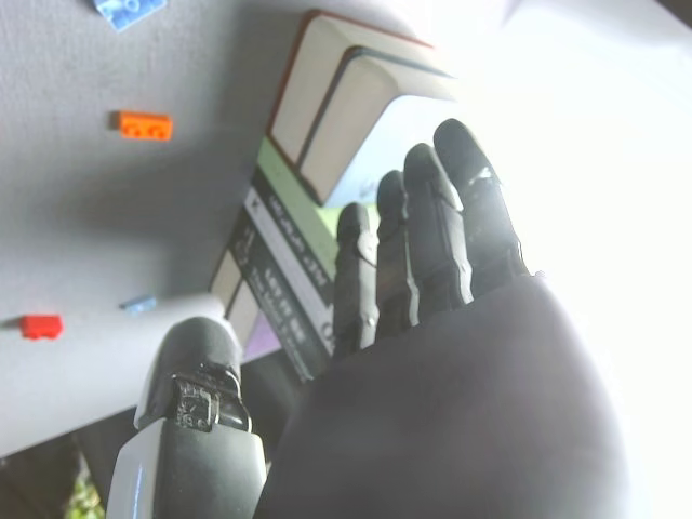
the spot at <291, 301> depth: 25.2 cm
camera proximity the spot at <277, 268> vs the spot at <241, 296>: the spot at <277, 268>
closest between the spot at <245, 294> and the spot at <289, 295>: the spot at <289, 295>
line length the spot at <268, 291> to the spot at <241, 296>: 5.8 cm
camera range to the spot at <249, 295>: 30.5 cm
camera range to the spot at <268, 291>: 27.0 cm
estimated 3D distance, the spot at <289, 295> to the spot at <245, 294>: 7.4 cm
